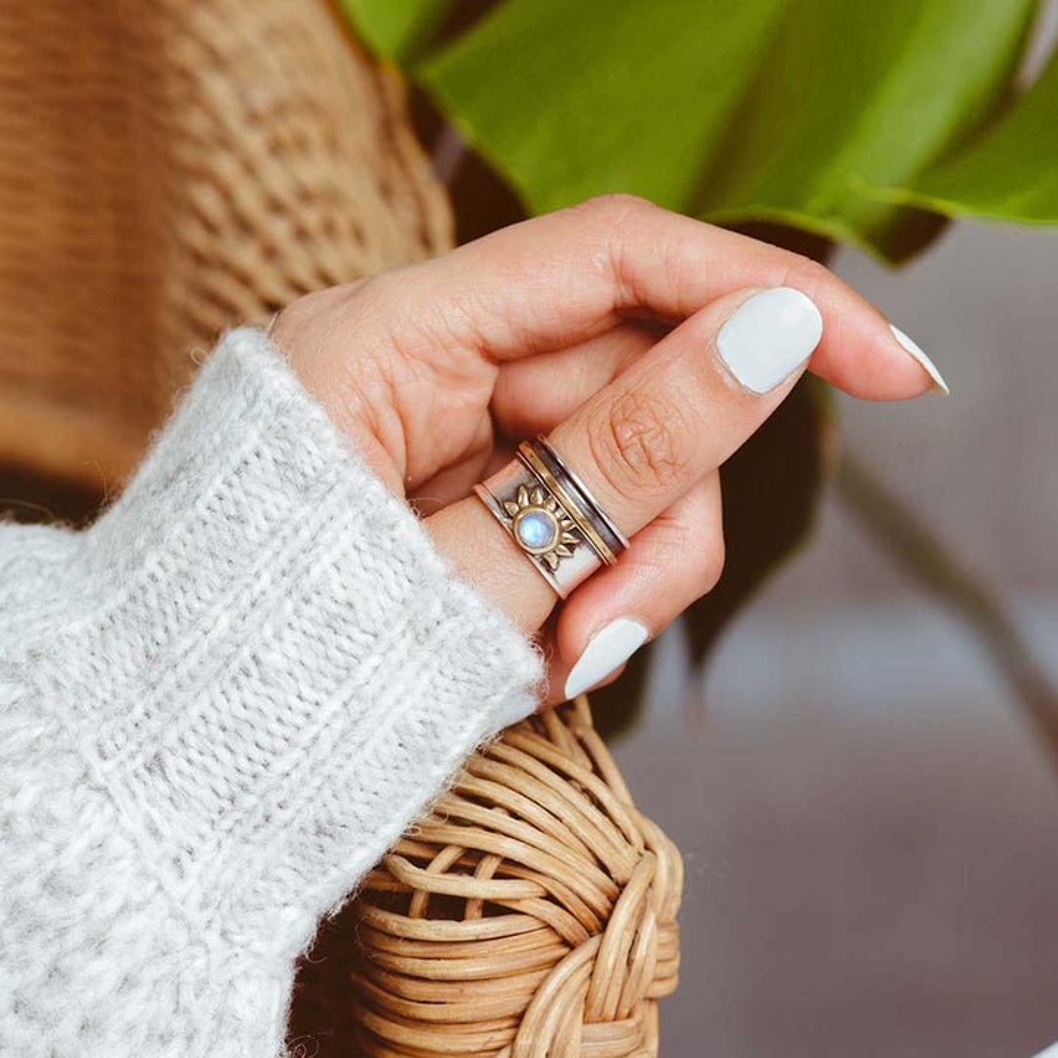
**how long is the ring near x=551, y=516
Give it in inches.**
~0.8 in

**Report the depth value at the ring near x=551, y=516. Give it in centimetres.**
~27.1 cm

